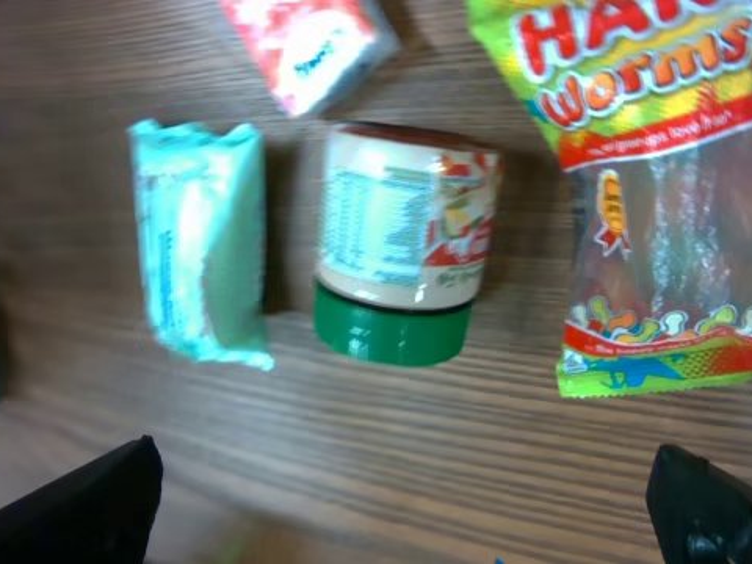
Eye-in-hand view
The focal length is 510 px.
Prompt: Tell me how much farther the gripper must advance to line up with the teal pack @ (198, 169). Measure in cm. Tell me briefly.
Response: The approach depth from the fingertips to the teal pack @ (198, 169) is about 16.0cm.

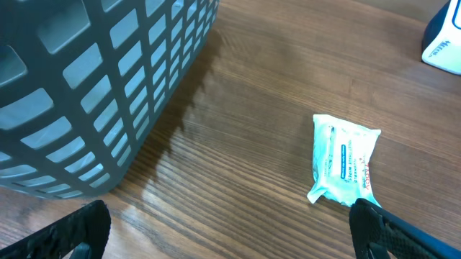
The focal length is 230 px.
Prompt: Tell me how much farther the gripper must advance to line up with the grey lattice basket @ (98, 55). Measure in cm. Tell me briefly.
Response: The approach depth from the fingertips to the grey lattice basket @ (98, 55) is about 6.1cm.

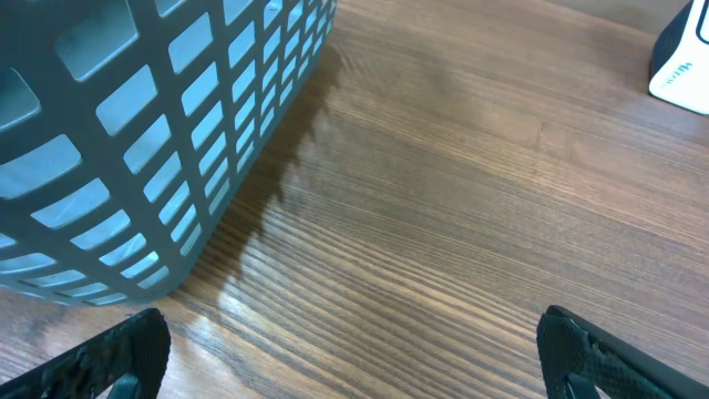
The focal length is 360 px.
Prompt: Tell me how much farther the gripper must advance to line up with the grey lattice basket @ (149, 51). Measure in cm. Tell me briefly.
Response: The approach depth from the fingertips to the grey lattice basket @ (149, 51) is about 5.5cm.

